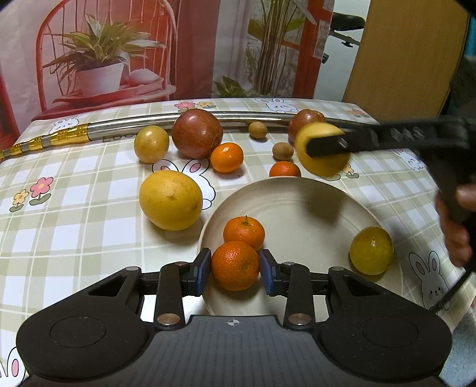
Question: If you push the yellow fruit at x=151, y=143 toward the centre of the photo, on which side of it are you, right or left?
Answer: Left.

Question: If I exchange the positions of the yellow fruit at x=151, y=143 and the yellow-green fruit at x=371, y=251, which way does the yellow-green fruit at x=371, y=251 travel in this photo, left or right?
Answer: Left.

